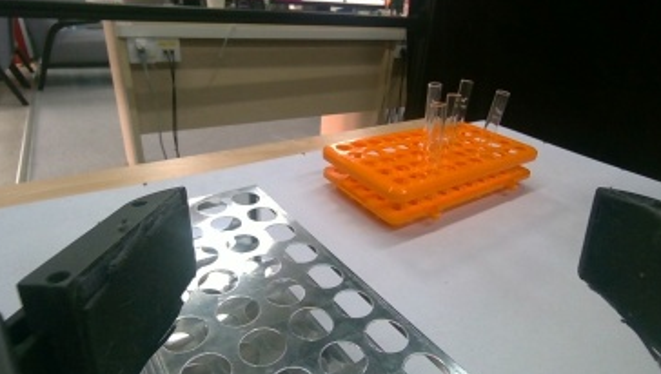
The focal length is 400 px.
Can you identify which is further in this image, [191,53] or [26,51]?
[26,51]

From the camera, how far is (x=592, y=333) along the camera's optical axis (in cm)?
27.2

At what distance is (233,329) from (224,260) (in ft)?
0.159

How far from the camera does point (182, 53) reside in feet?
4.849

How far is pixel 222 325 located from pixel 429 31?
1551 mm

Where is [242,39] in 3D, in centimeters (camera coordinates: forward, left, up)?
(156.3, 34.4, 57.9)

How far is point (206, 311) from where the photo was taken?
0.572ft

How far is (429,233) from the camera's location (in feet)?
1.244

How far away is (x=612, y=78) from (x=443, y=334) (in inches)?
44.88

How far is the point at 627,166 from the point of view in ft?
3.472

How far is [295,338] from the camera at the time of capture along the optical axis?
0.164m

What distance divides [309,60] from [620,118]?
1.184 metres

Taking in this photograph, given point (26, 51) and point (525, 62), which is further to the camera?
point (26, 51)

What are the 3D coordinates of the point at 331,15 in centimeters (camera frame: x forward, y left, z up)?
(131.9, -0.4, 57.1)

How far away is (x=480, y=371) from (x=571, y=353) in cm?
7.0

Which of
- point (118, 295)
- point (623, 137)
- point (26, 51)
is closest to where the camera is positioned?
point (118, 295)

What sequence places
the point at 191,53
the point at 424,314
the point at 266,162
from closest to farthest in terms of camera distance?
the point at 424,314
the point at 266,162
the point at 191,53

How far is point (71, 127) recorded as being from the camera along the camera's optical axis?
2.499m

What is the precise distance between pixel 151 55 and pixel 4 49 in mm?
2254

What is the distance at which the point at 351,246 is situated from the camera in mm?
353

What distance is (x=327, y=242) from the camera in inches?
14.04

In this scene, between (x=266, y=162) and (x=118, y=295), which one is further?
(x=266, y=162)

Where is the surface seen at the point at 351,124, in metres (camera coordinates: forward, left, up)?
(2.187, -0.116, 0.345)
